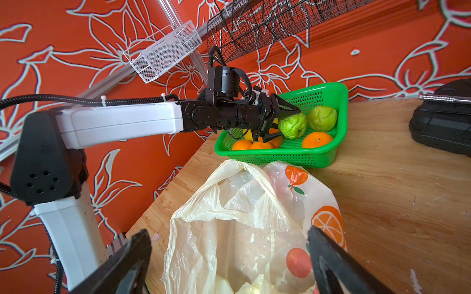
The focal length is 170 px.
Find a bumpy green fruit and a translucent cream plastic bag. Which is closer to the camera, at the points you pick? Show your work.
Bumpy green fruit: pixel (292, 125), depth ≈ 44.7 cm
Translucent cream plastic bag: pixel (242, 216), depth ≈ 28.9 cm
Compare the depths: 28.9 < 44.7
Closer: translucent cream plastic bag
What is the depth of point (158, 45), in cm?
58.6
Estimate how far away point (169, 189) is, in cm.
69.7
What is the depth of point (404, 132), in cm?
37.3
